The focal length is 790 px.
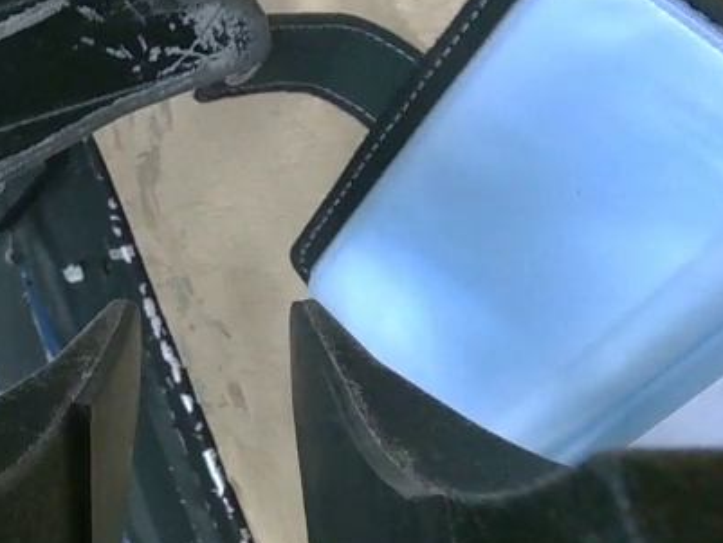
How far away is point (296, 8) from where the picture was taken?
192 millimetres

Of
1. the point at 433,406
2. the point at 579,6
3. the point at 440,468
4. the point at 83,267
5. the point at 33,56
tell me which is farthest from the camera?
the point at 83,267

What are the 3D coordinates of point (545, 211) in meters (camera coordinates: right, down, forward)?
(0.033, -0.011, 0.154)

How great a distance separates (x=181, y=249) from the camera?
23.3 centimetres

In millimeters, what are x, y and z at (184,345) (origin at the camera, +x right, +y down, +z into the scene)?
(-55, 23, 239)

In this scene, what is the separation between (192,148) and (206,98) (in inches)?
0.64

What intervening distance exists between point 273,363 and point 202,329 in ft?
0.096

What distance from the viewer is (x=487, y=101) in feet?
0.514

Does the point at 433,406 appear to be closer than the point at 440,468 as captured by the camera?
No

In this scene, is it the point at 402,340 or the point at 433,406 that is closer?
the point at 433,406

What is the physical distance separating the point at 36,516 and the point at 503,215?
115mm

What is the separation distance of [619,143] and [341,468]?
0.086m

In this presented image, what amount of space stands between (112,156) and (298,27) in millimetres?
91

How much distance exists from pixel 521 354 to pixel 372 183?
0.049 m

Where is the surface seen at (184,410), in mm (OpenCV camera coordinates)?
(-55, 43, 240)

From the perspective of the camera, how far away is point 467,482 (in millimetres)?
70

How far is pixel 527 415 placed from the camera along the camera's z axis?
16.3 centimetres

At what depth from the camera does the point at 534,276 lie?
0.157m

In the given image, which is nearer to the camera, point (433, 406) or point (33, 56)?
point (433, 406)

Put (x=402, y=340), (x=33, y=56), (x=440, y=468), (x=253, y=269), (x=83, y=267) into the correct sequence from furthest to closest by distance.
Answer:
(x=83, y=267) → (x=253, y=269) → (x=402, y=340) → (x=33, y=56) → (x=440, y=468)

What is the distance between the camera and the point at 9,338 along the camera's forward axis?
29.3 cm

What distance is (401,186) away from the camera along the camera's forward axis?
17.0 centimetres

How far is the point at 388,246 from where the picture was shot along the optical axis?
0.573 ft
